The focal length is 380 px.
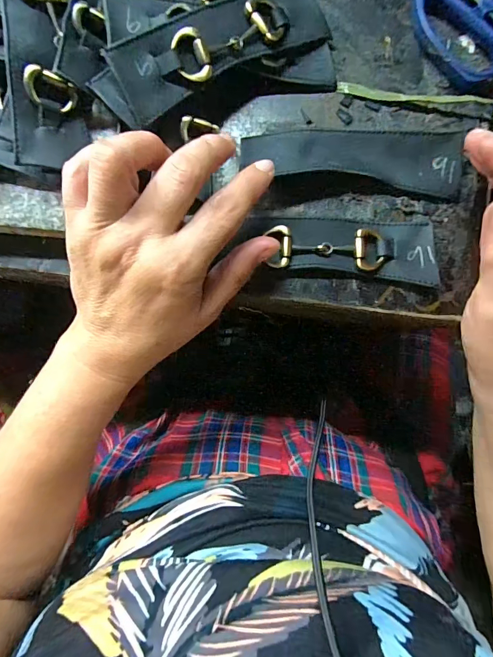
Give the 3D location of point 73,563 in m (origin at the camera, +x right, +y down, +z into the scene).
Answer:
(-0.132, 0.179, 0.291)

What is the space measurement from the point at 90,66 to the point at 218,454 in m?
0.28

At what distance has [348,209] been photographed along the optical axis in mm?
238

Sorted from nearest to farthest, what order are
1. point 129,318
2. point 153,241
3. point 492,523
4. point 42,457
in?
point 153,241
point 129,318
point 42,457
point 492,523

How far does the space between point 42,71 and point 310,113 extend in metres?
0.15

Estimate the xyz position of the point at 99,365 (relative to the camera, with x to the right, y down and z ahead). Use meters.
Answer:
(-0.084, 0.021, 0.216)

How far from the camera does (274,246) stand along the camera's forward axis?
20.8cm

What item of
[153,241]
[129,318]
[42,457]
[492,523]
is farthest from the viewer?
[492,523]

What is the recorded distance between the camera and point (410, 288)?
0.777ft

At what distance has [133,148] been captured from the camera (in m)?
0.17

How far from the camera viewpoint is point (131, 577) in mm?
213

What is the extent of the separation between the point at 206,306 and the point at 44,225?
10.3cm

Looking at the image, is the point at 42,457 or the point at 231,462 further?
the point at 231,462

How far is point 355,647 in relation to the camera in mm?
180

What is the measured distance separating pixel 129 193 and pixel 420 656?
0.832 feet

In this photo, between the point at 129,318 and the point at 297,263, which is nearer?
the point at 129,318

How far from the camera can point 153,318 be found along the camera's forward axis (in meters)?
0.20

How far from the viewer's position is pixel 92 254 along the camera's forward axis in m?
0.19

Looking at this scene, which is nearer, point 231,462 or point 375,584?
point 375,584

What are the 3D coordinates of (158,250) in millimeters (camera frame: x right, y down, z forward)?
(-42, -38, 181)

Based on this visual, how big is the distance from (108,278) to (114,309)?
0.061 feet

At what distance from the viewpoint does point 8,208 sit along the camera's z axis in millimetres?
212

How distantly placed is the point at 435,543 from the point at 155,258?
1.104ft
